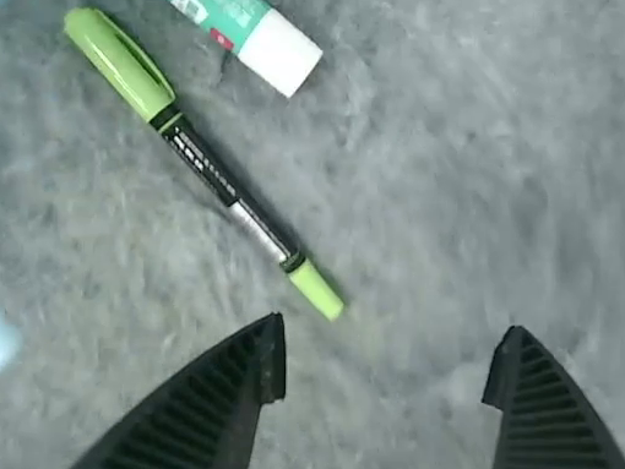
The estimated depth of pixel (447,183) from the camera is 21 centimetres.
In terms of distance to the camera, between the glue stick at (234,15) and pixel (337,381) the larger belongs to pixel (337,381).
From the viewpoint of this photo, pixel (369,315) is 23 centimetres away.
